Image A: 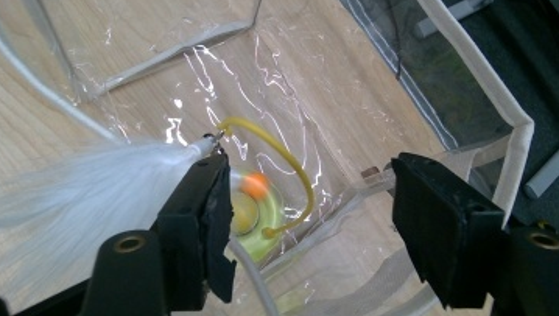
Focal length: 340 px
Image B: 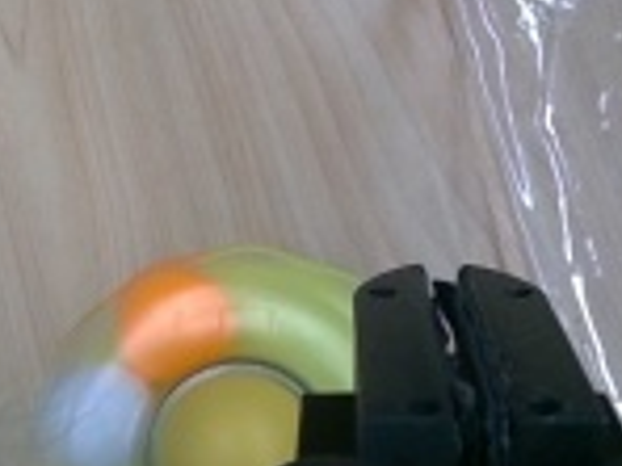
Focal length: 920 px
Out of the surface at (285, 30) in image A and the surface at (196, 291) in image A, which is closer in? the surface at (196, 291) in image A
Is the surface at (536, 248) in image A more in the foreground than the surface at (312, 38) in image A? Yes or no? yes
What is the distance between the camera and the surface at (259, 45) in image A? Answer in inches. ~15.3 inches
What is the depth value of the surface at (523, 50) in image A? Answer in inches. ~60.8 inches
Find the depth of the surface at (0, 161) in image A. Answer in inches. ~11.5 inches
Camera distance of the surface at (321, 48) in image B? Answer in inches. ~12.1 inches
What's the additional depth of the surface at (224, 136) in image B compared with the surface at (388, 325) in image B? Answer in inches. ~7.7 inches
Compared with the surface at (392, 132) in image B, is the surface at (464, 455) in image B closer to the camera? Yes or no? yes
